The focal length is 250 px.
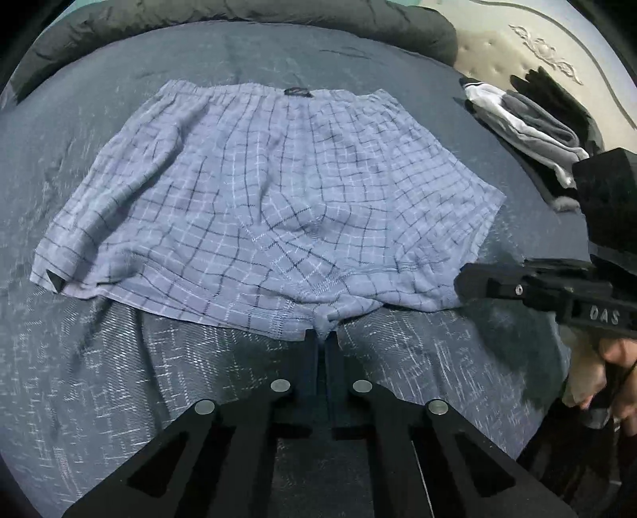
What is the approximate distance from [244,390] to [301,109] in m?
0.240

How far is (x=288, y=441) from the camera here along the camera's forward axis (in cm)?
9.4

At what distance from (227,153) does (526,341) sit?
0.297 metres

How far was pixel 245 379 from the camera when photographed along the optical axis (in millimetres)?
103

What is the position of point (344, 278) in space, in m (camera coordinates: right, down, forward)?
(0.014, 0.003, 0.137)

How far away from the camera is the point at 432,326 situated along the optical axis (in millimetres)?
141

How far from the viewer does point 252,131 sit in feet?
0.568

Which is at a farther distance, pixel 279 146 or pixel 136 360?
pixel 279 146

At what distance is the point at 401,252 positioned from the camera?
6.28 inches

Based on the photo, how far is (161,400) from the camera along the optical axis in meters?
0.087

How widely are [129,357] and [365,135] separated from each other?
250 millimetres

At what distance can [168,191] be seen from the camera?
133 mm

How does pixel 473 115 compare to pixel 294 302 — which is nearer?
pixel 294 302

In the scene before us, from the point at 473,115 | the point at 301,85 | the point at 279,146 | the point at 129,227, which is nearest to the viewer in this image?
the point at 129,227

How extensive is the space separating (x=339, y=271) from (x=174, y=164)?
139 mm

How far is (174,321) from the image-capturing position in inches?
4.12

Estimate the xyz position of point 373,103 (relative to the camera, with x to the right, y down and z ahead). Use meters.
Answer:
(0.069, -0.217, 0.258)

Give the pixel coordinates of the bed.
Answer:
(120,399)

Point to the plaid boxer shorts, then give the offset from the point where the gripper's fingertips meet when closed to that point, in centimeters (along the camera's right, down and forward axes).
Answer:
(271,207), offset (-3.0, -7.5, 1.7)
